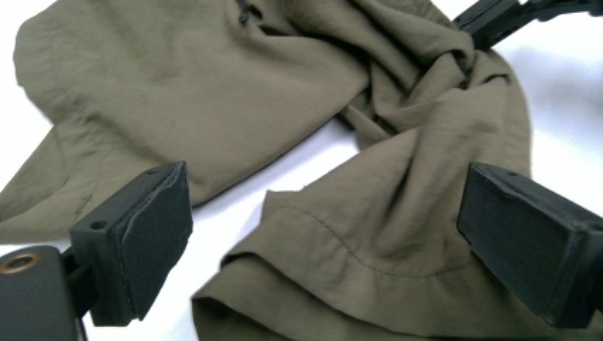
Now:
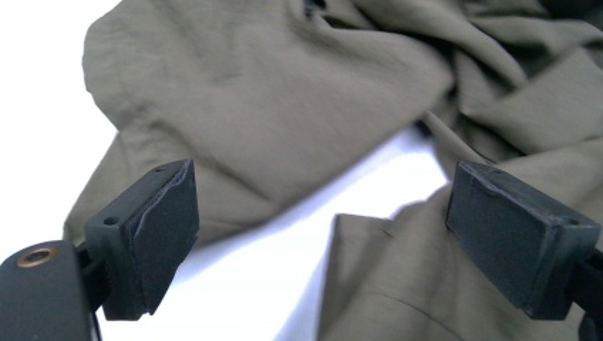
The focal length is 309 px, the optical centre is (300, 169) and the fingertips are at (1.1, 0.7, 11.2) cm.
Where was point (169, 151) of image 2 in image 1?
[107, 143]
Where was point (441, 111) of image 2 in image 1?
[361, 105]
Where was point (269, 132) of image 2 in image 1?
[204, 125]
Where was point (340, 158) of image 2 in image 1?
[268, 147]
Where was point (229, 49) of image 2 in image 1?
[168, 50]
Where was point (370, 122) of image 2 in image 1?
[295, 115]
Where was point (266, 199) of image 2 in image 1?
[200, 183]
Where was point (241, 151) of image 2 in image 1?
[176, 141]
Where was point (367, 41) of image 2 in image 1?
[295, 47]
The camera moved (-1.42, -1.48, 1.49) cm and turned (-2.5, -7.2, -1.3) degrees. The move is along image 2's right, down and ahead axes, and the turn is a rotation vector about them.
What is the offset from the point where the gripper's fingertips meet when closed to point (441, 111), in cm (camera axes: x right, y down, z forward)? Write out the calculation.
Same point in image 1: (361, 105)
Lens distortion: small
Corrected for the turn = (361, 105) rotated by (2.5, 7.2, 1.3) degrees = (405, 90)
Disparity in x = 405 - 441 = -36 px
Pixels from centre = 405 - 300 = 105 px
Depth = (focal length * move right - pixels from centre * move ahead) / disparity = (309 * (-1.42) - 105 * 1.49) / (-36) = (-438.78 - 156.45) / (-36) = -595.23 / (-36) = 16.5 cm
Right of the camera = (x - centre x) * depth / focal length = (441 - 300) * 16.5 / 309 = 7.5 cm
Down from the camera = (y - centre y) * depth / focal length = (111 - 169) * 16.5 / 309 = -3.1 cm
Offset = (right, down, depth) - fingertips = (7.5, -3.1, 16.5) - (1.1, 0.7, 11.2) = (6.4, -3.8, 5.3) cm
Would the fingertips close on that exact spot? no
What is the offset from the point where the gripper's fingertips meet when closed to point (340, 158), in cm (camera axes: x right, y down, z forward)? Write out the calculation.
Same point in image 1: (268, 147)
Lens distortion: small
Corrected for the turn = (268, 147) rotated by (2.5, 7.2, 1.3) degrees = (308, 133)
Disparity in x = 308 - 340 = -32 px
Pixels from centre = 308 - 300 = 8 px
Depth = (focal length * move right - pixels from centre * move ahead) / disparity = (309 * (-1.42) - 8 * 1.49) / (-32) = (-438.78 - 11.92) / (-32) = -450.7 / (-32) = 14.1 cm
Right of the camera = (x - centre x) * depth / focal length = (340 - 300) * 14.1 / 309 = 1.8 cm
Down from the camera = (y - centre y) * depth / focal length = (158 - 169) * 14.1 / 309 = -0.5 cm
Offset = (right, down, depth) - fingertips = (1.8, -0.5, 14.1) - (1.1, 0.7, 11.2) = (0.7, -1.2, 2.9) cm
Would the fingertips close on that exact spot? no
